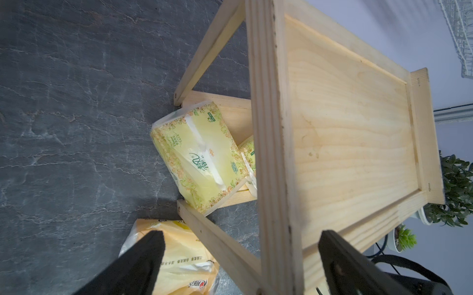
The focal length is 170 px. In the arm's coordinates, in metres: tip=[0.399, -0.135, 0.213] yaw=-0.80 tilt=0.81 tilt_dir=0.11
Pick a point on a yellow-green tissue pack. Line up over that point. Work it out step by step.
Yellow-green tissue pack: pixel (193, 139)
Going straight down, the gripper lands at: (170, 196)
Error right in the picture ≈ 0.013 m
Error up in the picture ≈ 0.075 m
Picture right, in the arm's axes = (cos(yaw), sin(yaw)) = (cos(-0.80), sin(-0.80)) = (0.697, -0.717)
Picture up, in the arm's axes = (-sin(yaw), cos(yaw)) = (0.717, 0.697)
Move = error right * picture right + error up * picture up = 0.013 * (0.697, -0.717) + 0.075 * (0.717, 0.697) = (0.063, 0.043) m
New position = tip + move = (0.399, -0.135) + (0.063, 0.043) = (0.462, -0.092) m
Length of the move = sqrt(0.063^2 + 0.043^2) = 0.076 m
Lined up to begin with (within 0.02 m)? 0.076 >= 0.02, so no
